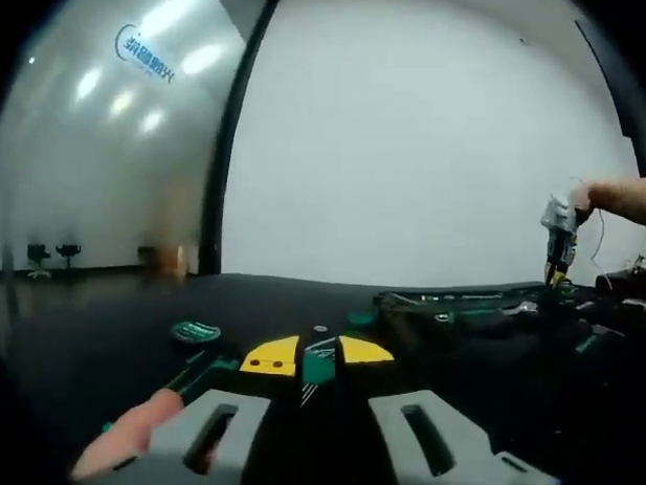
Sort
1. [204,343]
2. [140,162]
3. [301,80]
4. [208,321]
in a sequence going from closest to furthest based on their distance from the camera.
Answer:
[204,343]
[208,321]
[140,162]
[301,80]

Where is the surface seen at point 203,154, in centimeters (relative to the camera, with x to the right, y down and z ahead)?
(-39.7, -29.1, 62.1)

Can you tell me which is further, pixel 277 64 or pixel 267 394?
pixel 277 64

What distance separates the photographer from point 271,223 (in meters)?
0.691

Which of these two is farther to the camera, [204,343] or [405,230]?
[405,230]

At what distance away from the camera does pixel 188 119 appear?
50.5 centimetres

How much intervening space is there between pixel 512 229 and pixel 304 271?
0.764 meters

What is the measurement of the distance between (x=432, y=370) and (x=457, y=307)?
0.176m

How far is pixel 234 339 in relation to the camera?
0.190m

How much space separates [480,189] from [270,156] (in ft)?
2.395

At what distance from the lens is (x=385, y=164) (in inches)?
25.61

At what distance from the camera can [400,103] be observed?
643mm

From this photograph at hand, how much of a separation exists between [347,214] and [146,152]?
594 millimetres

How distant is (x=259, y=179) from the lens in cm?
69.9

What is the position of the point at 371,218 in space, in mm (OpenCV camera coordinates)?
(145, -72, 655)

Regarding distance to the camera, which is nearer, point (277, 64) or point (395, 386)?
point (395, 386)

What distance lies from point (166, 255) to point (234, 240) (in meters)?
0.244

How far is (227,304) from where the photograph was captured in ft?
0.973

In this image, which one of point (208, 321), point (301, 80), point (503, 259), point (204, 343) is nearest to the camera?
point (204, 343)

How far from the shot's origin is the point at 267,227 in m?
0.693

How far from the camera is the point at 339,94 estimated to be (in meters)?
0.669

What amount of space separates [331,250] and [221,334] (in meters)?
0.494

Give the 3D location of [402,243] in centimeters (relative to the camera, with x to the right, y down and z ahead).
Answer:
(24.0, 0.4, 64.2)
